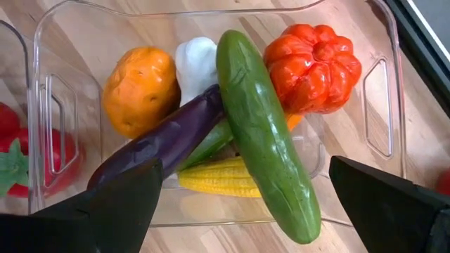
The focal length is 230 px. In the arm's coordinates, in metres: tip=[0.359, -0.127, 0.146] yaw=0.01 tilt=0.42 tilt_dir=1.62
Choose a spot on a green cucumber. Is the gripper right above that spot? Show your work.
Green cucumber: pixel (264, 133)
Going straight down, the gripper lands at: (244, 157)
Error right in the image ~ 0.013 m
Error up in the image ~ 0.017 m
Image right, in the arm's axes = (cos(yaw), sin(yaw)) = (cos(0.01), sin(0.01)) = (1.000, 0.010)
Image up, in the arm's axes = (-sin(yaw), cos(yaw)) = (-0.010, 1.000)
Move = error right * image right + error up * image up = 0.013 * (1.000, 0.010) + 0.017 * (-0.010, 1.000) = (0.013, 0.017) m
Target = tip + move = (0.359, -0.127) + (0.013, 0.017) = (0.372, -0.110) m
Distance to move = sqrt(0.013**2 + 0.017**2) = 0.021 m
Lined up (within 0.02 m)? 0.021 >= 0.02, so no
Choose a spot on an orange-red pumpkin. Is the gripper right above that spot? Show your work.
Orange-red pumpkin: pixel (313, 67)
Going straight down, the gripper lands at: (244, 157)
Error right in the image ~ 0.053 m
Error up in the image ~ 0.068 m
Image right, in the arm's axes = (cos(yaw), sin(yaw)) = (cos(0.01), sin(0.01)) = (1.000, 0.010)
Image up, in the arm's axes = (-sin(yaw), cos(yaw)) = (-0.010, 1.000)
Move = error right * image right + error up * image up = 0.053 * (1.000, 0.010) + 0.068 * (-0.010, 1.000) = (0.052, 0.069) m
Target = tip + move = (0.359, -0.127) + (0.052, 0.069) = (0.411, -0.058) m
Distance to move = sqrt(0.052**2 + 0.069**2) = 0.086 m
Lined up (within 0.02 m)? 0.086 >= 0.02, so no
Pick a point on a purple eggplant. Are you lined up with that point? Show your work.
Purple eggplant: pixel (165, 143)
Going straight down, the gripper lands at: (244, 157)
Error right in the image ~ -0.062 m
Error up in the image ~ 0.010 m
Image right, in the arm's axes = (cos(yaw), sin(yaw)) = (cos(0.01), sin(0.01)) = (1.000, 0.010)
Image up, in the arm's axes = (-sin(yaw), cos(yaw)) = (-0.010, 1.000)
Move = error right * image right + error up * image up = -0.062 * (1.000, 0.010) + 0.010 * (-0.010, 1.000) = (-0.062, 0.009) m
Target = tip + move = (0.359, -0.127) + (-0.062, 0.009) = (0.297, -0.118) m
Distance to move = sqrt((-0.062)**2 + 0.009**2) = 0.063 m
Lined up (within 0.02 m)? 0.063 >= 0.02, so no
